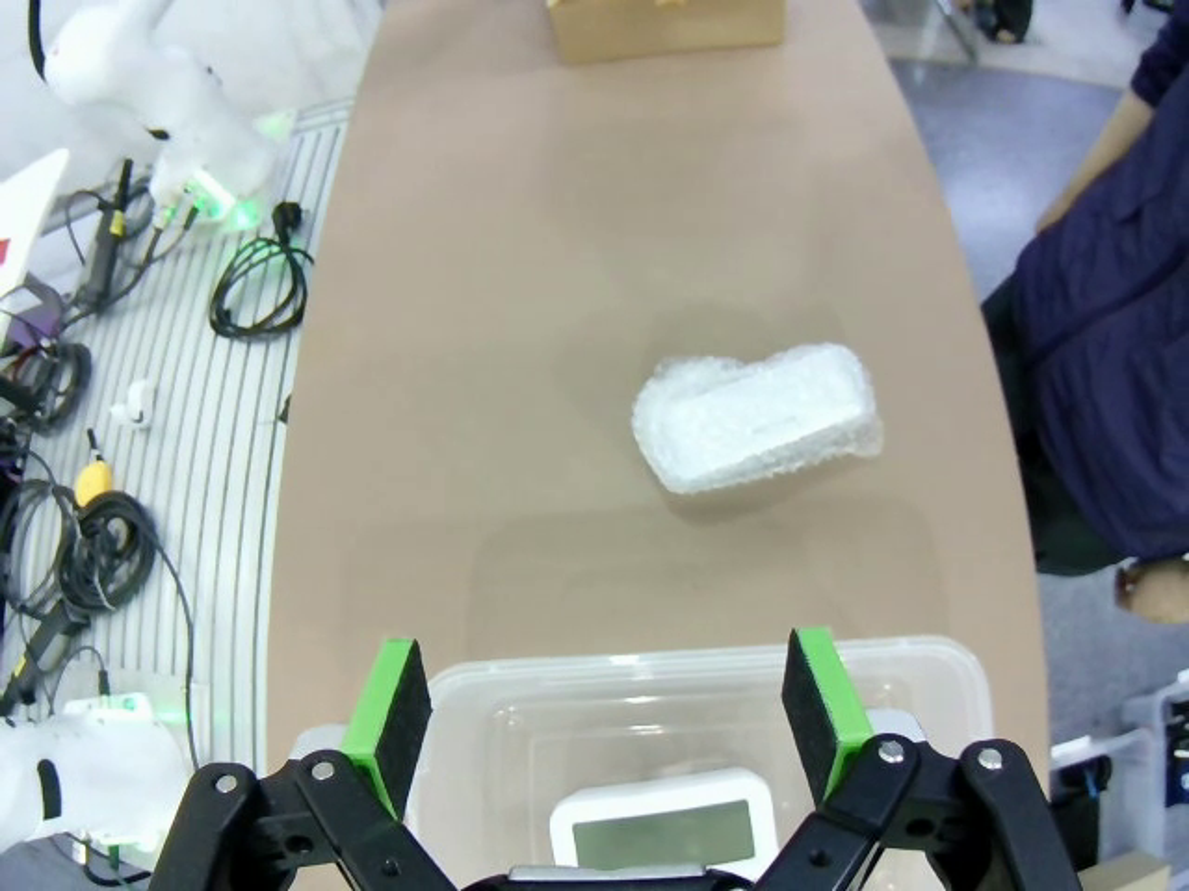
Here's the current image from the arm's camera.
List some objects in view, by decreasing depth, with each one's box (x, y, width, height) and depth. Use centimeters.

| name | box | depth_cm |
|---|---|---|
| clear plastic container | [409, 637, 583, 254] | 44.5 |
| bubble wrapped package | [634, 343, 248, 151] | 41.2 |
| white digital display device | [550, 768, 228, 112] | 36.5 |

